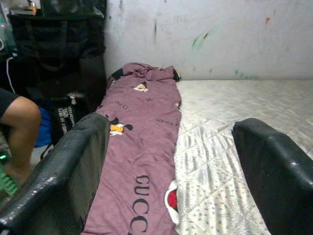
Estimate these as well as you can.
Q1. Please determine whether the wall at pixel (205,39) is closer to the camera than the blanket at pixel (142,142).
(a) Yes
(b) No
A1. (b) No

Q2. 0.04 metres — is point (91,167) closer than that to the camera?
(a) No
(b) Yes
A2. (a) No

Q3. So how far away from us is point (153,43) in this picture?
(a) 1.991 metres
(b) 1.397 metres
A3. (b) 1.397 metres

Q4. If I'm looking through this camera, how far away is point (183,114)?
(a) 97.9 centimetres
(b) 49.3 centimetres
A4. (a) 97.9 centimetres

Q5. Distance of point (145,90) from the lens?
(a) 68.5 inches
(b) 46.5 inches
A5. (b) 46.5 inches

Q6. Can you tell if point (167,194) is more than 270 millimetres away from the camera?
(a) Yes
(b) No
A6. (a) Yes

